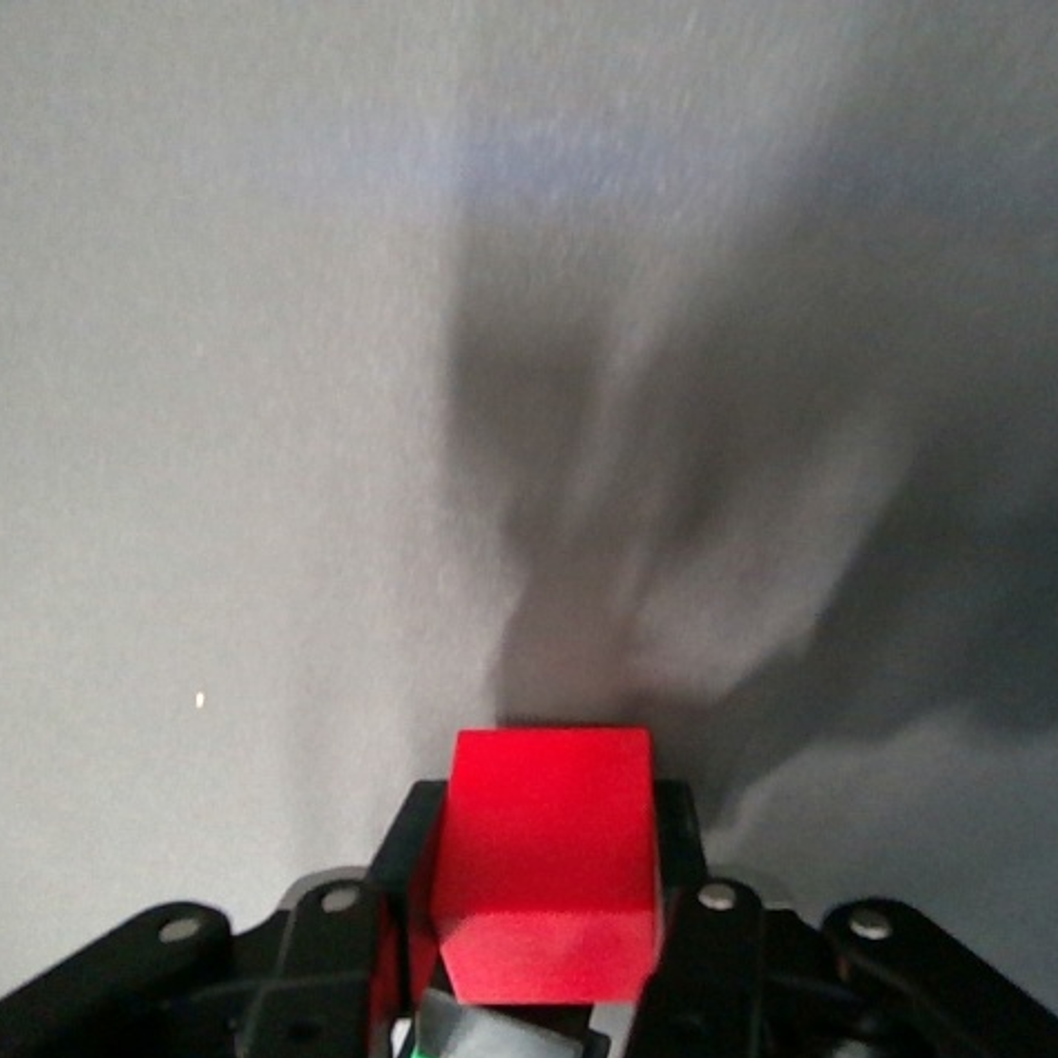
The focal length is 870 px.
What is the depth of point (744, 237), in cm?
10.1
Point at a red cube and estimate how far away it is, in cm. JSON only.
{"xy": [552, 862], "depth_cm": 13.4}
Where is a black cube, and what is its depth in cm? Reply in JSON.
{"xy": [514, 1036], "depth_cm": 15.1}
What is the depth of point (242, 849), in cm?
21.5
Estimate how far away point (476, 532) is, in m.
0.136
